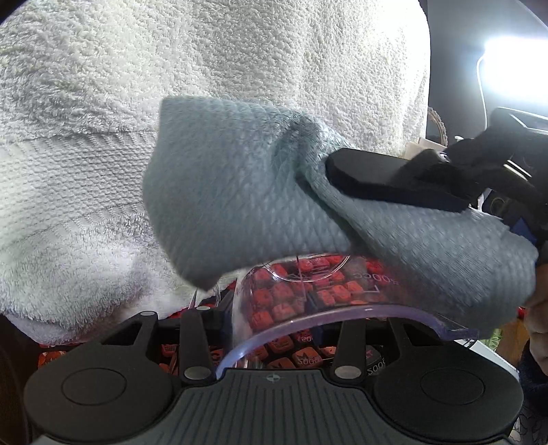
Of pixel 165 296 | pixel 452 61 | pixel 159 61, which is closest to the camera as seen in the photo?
pixel 159 61

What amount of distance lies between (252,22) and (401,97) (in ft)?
0.853

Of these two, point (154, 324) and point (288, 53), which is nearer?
point (154, 324)

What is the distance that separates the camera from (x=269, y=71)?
6.86 inches

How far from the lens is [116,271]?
0.133 meters

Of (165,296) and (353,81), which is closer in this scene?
(165,296)

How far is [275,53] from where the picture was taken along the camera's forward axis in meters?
0.168

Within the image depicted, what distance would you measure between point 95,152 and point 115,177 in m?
0.021

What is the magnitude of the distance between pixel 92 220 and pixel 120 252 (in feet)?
0.099

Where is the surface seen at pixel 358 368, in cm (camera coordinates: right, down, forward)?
(2.3, 3.9, 6.2)

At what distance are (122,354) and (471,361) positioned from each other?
10.9 centimetres

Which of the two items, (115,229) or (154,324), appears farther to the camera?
(115,229)

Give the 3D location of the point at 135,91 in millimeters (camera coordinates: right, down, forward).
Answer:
(-83, -83, 111)

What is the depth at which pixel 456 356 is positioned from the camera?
57 millimetres

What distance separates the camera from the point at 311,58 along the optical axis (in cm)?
19.4

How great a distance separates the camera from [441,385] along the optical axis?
0.155 feet

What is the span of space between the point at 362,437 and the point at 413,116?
439 millimetres

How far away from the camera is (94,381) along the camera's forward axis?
4.6 cm

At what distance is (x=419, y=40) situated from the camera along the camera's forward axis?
29.1 centimetres

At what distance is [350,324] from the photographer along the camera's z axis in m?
0.084

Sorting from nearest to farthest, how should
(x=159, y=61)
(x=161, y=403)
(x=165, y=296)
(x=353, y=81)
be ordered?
(x=161, y=403), (x=159, y=61), (x=165, y=296), (x=353, y=81)

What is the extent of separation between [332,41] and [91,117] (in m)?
0.230

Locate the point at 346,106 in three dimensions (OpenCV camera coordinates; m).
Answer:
(0.076, -0.143, 0.248)
